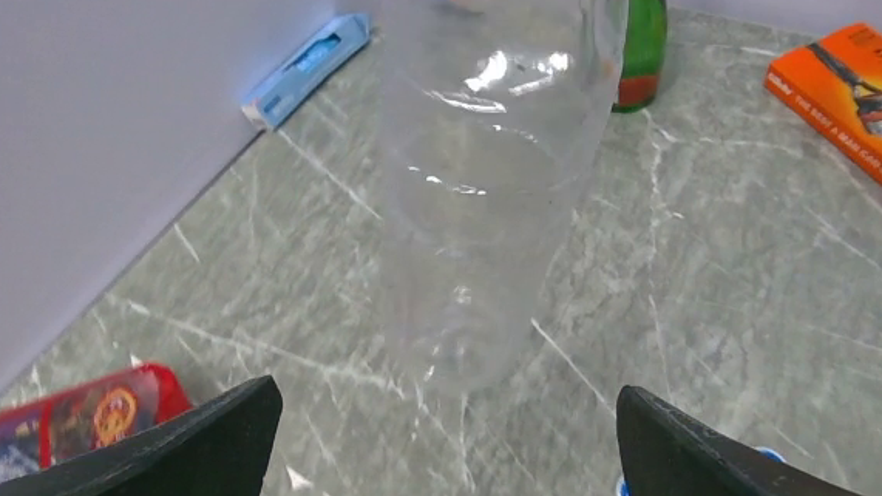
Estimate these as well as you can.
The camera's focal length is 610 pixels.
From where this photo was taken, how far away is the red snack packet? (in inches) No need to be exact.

17

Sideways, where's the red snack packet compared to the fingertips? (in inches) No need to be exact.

left by 12

